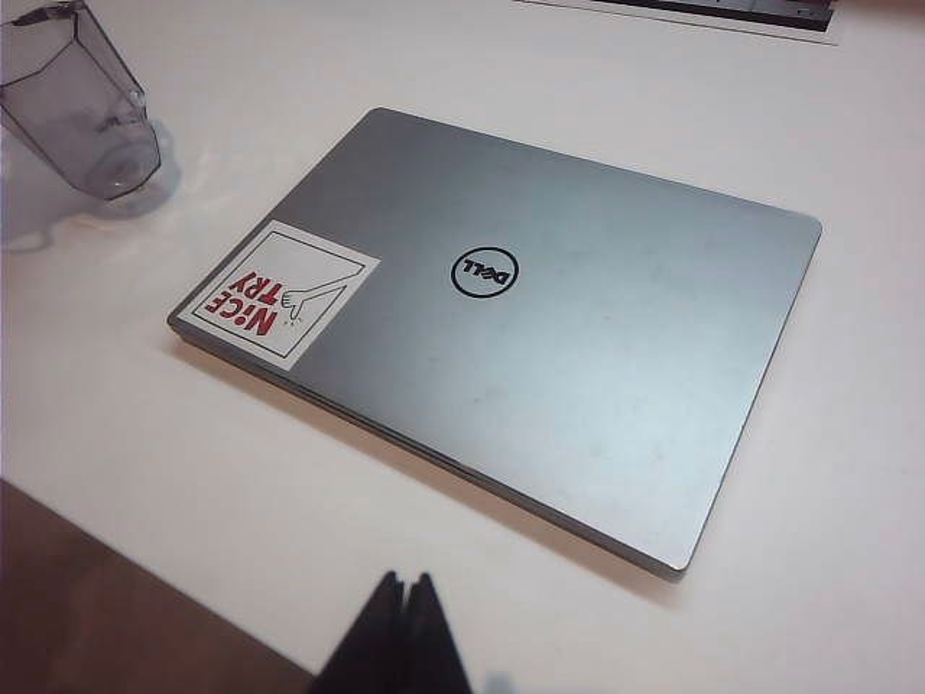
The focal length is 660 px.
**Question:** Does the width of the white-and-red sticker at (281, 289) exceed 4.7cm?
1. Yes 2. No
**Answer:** 1. Yes

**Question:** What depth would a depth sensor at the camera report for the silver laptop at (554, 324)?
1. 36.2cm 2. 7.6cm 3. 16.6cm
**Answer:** 1. 36.2cm

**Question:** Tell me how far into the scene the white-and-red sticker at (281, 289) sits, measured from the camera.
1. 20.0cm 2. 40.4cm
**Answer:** 2. 40.4cm

